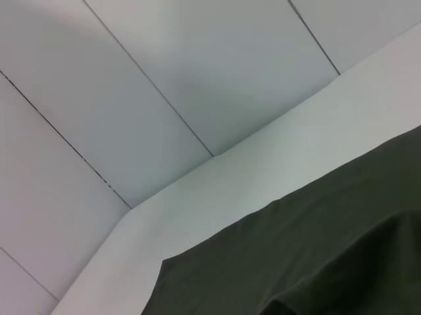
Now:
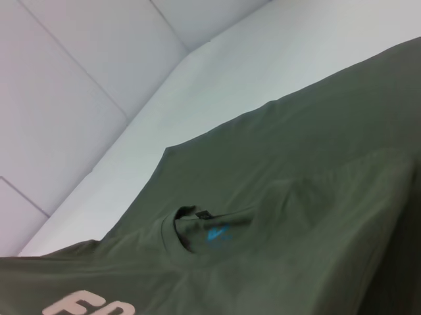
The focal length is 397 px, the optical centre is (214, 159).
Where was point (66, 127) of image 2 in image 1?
out of view
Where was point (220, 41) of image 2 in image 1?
[162, 199]
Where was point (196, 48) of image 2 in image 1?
[137, 205]
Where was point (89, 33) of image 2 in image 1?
[9, 203]
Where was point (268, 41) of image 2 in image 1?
[214, 210]
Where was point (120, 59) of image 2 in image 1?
[47, 228]
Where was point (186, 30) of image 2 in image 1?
[125, 187]
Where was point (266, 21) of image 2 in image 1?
[210, 182]
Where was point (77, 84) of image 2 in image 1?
out of view
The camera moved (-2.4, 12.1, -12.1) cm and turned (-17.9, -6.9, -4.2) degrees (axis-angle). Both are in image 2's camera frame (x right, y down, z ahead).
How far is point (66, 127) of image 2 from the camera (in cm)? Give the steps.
In image 1: out of view, so can't triangulate
Estimated depth ≈ 107.7 cm
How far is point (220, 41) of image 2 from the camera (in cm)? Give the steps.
In image 1: (162, 199)
Lens distortion: small
With the camera's turn undone = (162, 199) rotated by (17.9, 6.9, 4.2) degrees = (212, 71)
Parallax in y = 71 − 41 = 30 px
Pixels from centre = 71 − 159 = -88 px
Depth = (focal length × move down − pixels from centre × move ahead) ÷ parallax = (397 × 12.1 − (-88) × (-12.1)) ÷ 30 = (4803.7 − 1064.8) ÷ 30 = 3738.9 ÷ 30 = 124.6 cm
